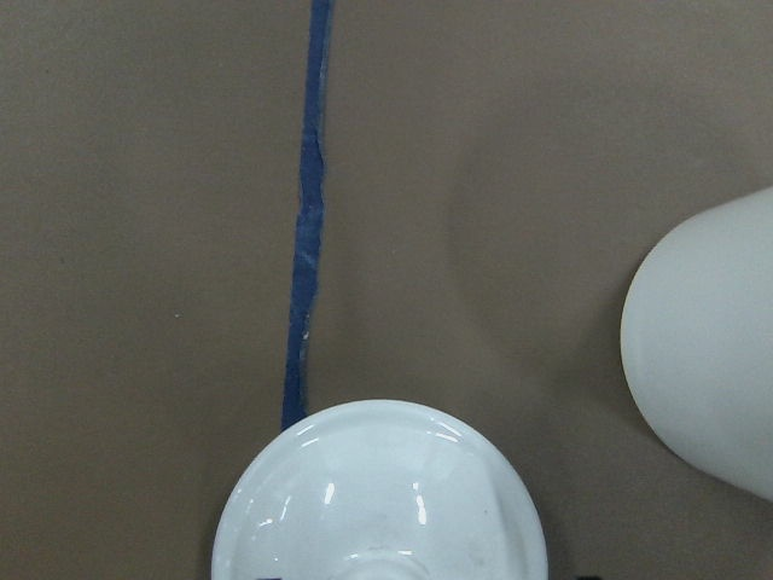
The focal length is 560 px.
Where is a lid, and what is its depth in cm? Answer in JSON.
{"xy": [381, 496], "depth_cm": 17.6}
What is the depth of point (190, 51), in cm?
20.5
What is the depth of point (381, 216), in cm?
20.2
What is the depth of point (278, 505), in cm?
17.7
